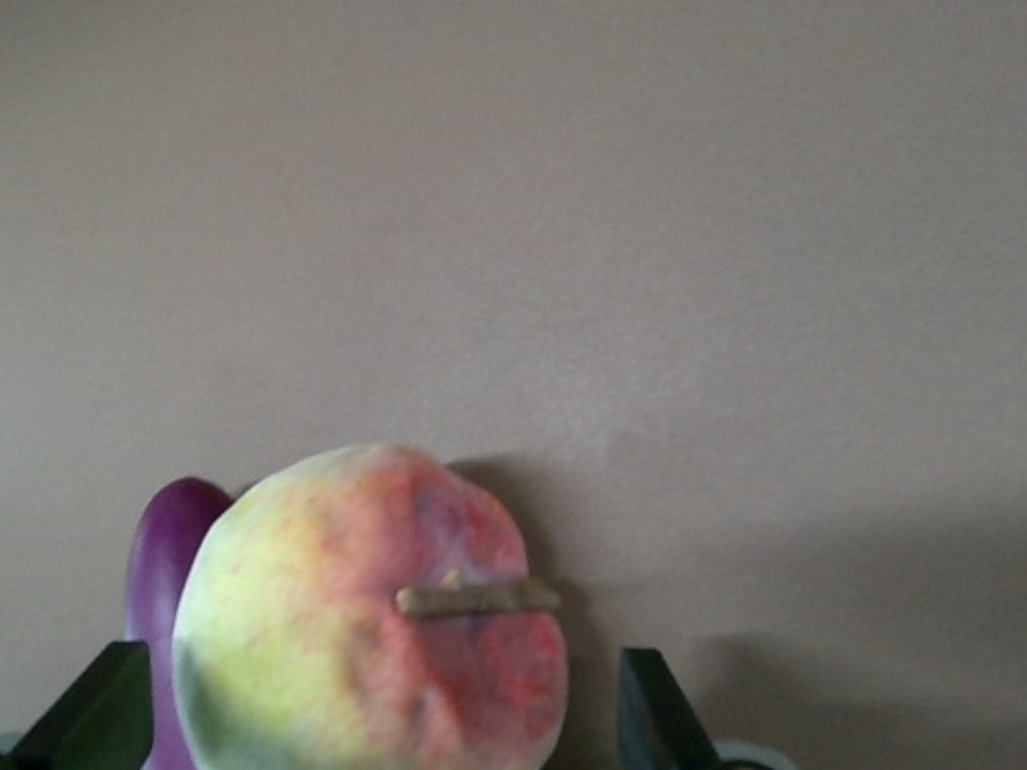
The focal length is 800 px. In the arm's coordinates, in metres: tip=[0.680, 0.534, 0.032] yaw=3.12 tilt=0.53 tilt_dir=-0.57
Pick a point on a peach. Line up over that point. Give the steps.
Peach: at (360, 729)
Going straight down, the gripper lands at: (392, 664)
Gap right in the picture ≈ 0.015 m, ignoring height (the point only appears left of the landing spot because of the viewpoint)
Gap up in the picture ≈ -0.003 m
Picture right, in the arm's axes = (cos(yaw), sin(yaw)) = (cos(3.12), sin(3.12)) = (-1.000, 0.022)
Picture up, in the arm's axes = (-sin(yaw), cos(yaw)) = (-0.022, -1.000)
Move = gap right · picture right + gap up · picture up = 0.015 · (-1.000, 0.022) + (-0.003) · (-0.022, -1.000) = (-0.015, 0.003) m
Goal = tip + move = (0.680, 0.534) + (-0.015, 0.003) = (0.665, 0.537) m
Length of the move = √((-0.015)² + 0.003²) = 0.015 m
Lined up already (within 0.02 m)? 0.015 < 0.02, so yes
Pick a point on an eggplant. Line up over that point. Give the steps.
Eggplant: at (185, 506)
Going straight down, the gripper lands at: (392, 664)
Gap right in the picture ≈ -0.057 m
Gap up in the picture ≈ 0.032 m
Picture right, in the arm's axes = (cos(yaw), sin(yaw)) = (cos(3.12), sin(3.12)) = (-1.000, 0.022)
Picture up, in the arm's axes = (-sin(yaw), cos(yaw)) = (-0.022, -1.000)
Move = gap right · picture right + gap up · picture up = -0.057 · (-1.000, 0.022) + 0.032 · (-0.022, -1.000) = (0.056, -0.033) m
Goal = tip + move = (0.680, 0.534) + (0.056, -0.033) = (0.736, 0.501) m
Length of the move = √(0.056² + (-0.033)²) = 0.065 m
Lined up already (within 0.02 m)? 0.065 ≥ 0.02, so no
